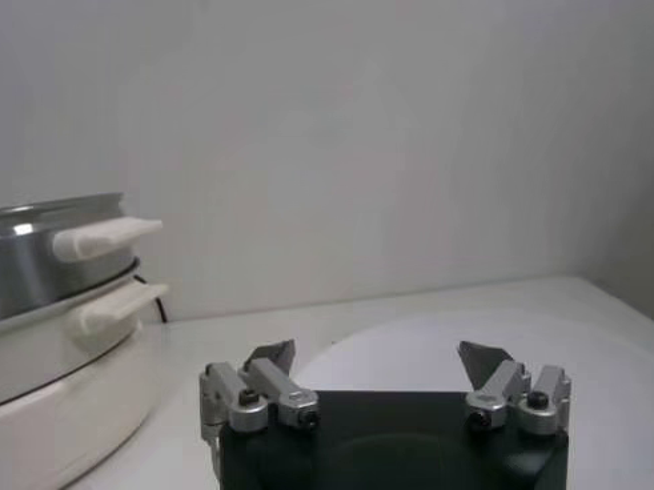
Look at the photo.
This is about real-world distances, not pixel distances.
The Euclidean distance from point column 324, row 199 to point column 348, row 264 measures 11 cm.
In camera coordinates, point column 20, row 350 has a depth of 32 cm.
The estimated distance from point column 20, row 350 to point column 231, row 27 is 49 cm.
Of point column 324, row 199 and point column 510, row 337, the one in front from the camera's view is point column 510, row 337.
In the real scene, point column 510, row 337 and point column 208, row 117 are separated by 51 cm, point to point.
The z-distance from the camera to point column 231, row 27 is 62 cm.
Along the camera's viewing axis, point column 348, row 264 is 69 cm out.
